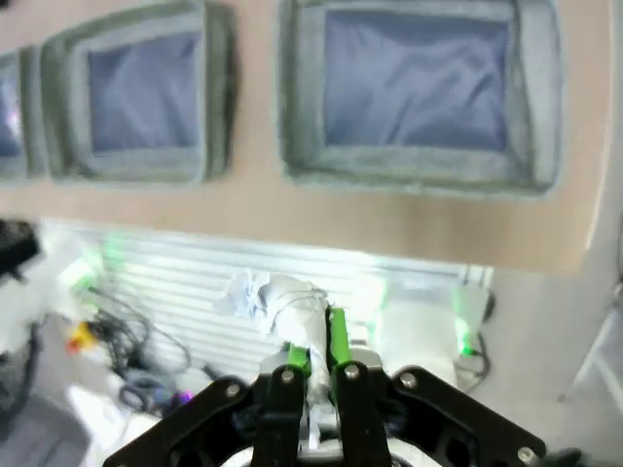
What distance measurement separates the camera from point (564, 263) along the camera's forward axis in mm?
390

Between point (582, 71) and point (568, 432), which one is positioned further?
point (568, 432)

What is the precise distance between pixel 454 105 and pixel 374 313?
392 millimetres

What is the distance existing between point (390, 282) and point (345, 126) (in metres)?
0.31

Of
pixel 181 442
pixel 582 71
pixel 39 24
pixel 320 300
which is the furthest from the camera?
pixel 39 24

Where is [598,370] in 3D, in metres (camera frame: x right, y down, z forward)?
(1.482, 0.656, 1.305)

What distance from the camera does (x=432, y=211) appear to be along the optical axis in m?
0.41

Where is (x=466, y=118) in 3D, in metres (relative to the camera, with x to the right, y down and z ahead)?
(0.176, -0.138, 0.355)

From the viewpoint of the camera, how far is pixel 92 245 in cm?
73.5

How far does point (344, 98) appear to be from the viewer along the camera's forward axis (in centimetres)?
37.7

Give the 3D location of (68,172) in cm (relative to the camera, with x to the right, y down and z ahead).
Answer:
(-37.1, -10.8, 45.6)

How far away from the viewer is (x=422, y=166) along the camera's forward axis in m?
0.38

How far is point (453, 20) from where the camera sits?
1.034ft

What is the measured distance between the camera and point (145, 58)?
40.5 centimetres

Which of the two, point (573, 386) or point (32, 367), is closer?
point (32, 367)

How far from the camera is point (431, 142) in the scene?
374mm

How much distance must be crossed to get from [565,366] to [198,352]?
5.423 ft

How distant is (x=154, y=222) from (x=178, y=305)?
29.7 centimetres

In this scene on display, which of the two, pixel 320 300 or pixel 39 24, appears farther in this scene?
pixel 39 24

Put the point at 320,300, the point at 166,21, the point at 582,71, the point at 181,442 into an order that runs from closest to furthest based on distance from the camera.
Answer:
the point at 181,442
the point at 320,300
the point at 582,71
the point at 166,21

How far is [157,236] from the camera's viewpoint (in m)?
0.69

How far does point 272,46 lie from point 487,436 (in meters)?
0.42

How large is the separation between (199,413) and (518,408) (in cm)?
194.9
